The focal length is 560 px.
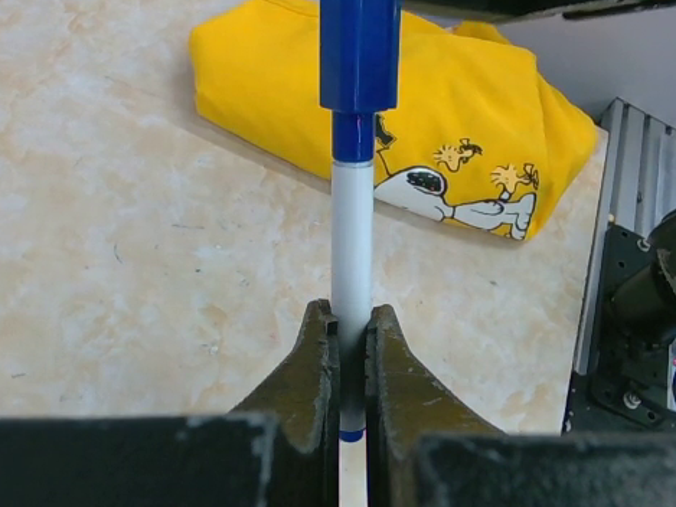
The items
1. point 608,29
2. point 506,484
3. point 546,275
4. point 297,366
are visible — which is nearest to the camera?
point 506,484

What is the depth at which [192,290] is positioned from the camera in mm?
412

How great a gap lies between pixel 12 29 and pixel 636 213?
623 mm

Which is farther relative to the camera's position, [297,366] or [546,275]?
[546,275]

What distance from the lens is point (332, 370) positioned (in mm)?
101

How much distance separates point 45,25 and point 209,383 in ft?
1.19

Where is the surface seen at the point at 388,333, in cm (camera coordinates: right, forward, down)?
(1.1, 12.1, 1.7)

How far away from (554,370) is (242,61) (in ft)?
1.20

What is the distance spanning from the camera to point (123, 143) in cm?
46.1

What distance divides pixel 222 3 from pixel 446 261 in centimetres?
35.4

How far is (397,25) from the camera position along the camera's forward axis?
105mm

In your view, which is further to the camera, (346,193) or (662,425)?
(662,425)

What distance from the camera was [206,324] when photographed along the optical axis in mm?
402

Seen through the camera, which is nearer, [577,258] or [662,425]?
[662,425]

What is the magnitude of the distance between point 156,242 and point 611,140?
0.52 meters

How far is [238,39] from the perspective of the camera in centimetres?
49.2

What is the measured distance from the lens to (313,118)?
46.3 cm

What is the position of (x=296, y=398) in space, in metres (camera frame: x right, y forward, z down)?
(-0.006, 0.087, 0.022)

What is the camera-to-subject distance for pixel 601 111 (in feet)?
2.27

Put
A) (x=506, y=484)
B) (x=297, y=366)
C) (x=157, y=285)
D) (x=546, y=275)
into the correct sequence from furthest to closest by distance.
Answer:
(x=546, y=275) > (x=157, y=285) > (x=297, y=366) > (x=506, y=484)

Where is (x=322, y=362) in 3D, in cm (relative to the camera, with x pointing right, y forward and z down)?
(-0.3, 10.3, 2.0)

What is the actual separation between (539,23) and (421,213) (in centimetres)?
31.6

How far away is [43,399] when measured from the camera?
351mm
